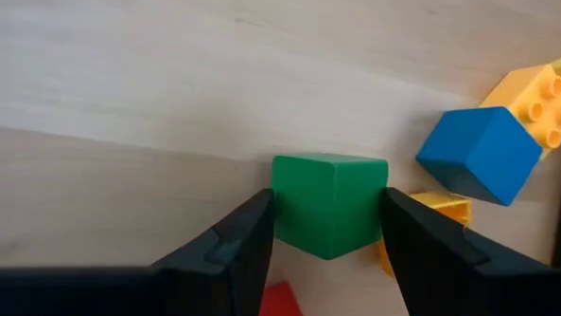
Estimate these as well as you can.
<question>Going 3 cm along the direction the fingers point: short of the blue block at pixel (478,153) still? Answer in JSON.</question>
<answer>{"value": false}</answer>
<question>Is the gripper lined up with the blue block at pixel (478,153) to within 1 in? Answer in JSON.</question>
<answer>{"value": false}</answer>
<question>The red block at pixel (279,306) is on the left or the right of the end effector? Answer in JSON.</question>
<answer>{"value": "left"}</answer>
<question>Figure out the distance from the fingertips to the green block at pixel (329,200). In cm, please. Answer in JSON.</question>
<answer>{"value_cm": 1.8}</answer>
